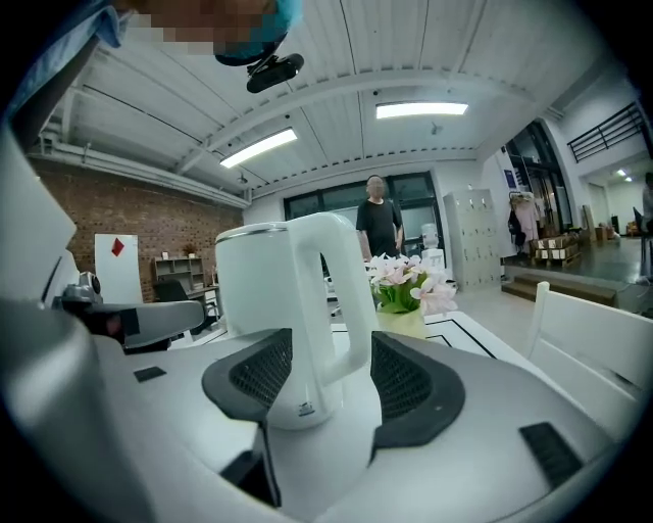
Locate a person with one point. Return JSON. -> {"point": [380, 221]}
